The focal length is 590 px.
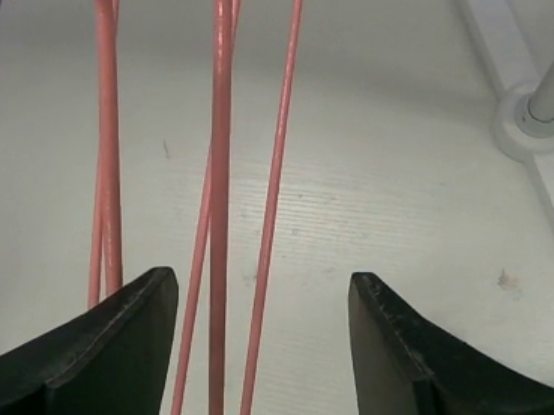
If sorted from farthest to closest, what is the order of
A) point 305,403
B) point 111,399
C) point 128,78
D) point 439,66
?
point 128,78
point 439,66
point 305,403
point 111,399

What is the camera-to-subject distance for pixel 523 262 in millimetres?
446

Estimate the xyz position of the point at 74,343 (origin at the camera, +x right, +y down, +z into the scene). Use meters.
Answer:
(-0.033, 0.022, 0.094)

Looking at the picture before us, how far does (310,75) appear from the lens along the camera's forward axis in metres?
0.50

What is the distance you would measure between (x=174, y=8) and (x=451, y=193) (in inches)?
11.66

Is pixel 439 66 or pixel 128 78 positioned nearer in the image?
pixel 439 66

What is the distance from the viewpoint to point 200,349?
1.533 ft

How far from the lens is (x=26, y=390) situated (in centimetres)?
7.2

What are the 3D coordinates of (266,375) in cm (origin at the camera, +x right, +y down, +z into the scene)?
(-0.8, 13.0, 45.5)

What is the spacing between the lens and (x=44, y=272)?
0.50 m

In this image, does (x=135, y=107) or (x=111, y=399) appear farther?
(x=135, y=107)

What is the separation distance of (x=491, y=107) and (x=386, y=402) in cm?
43.6

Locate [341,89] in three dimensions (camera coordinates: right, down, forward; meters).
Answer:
(0.055, -0.100, 0.498)

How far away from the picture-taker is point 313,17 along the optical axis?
1.694 feet

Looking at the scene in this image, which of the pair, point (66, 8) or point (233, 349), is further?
point (66, 8)

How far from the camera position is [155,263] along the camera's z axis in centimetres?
48.8

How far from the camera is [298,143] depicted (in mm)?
493

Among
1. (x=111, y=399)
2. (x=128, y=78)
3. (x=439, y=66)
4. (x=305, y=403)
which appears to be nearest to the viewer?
(x=111, y=399)

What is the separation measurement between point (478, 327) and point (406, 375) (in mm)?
390

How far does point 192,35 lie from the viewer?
52.9cm

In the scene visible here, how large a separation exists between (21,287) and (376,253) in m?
0.30

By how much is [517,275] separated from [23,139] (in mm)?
436

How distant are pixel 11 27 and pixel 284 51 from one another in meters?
0.27
